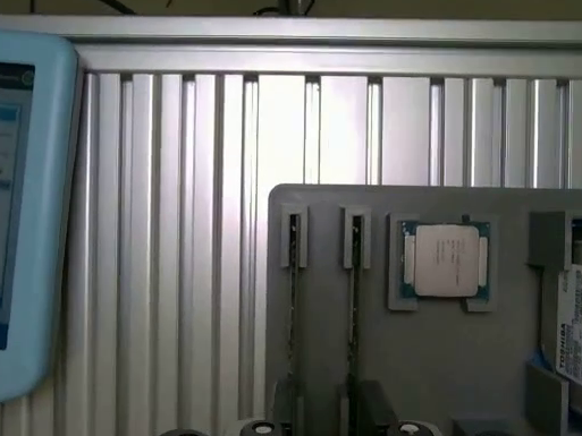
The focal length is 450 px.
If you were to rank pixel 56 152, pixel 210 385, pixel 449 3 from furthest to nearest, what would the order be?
pixel 449 3 → pixel 210 385 → pixel 56 152

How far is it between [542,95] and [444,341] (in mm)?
169

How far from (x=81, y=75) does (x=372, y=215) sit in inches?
7.81

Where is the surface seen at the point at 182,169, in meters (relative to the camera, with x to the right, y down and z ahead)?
(-0.070, -0.031, 0.287)

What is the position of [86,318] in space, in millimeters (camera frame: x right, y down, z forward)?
(-131, 65, 284)

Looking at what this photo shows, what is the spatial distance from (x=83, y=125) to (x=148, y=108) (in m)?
0.043

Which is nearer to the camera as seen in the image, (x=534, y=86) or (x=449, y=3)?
(x=534, y=86)

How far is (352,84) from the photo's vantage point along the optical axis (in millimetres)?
286

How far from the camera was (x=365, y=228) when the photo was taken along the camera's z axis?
0.252 metres

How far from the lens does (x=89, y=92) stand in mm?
286

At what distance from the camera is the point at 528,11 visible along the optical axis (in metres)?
1.161

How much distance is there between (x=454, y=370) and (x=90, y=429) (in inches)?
9.24

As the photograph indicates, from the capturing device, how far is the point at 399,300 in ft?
0.872

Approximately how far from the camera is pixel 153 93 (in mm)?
288

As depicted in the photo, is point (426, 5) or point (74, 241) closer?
point (74, 241)

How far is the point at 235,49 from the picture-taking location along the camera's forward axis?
29.0 cm

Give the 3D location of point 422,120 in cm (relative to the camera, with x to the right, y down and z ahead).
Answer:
(8.4, -6.2, 28.5)

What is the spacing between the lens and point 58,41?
0.846 ft

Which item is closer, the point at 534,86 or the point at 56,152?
the point at 56,152

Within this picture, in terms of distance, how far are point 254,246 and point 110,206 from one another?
0.315 feet

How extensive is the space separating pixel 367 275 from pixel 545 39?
7.44 inches

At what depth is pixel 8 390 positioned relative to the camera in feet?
0.806

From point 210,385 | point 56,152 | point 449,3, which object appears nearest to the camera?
point 56,152
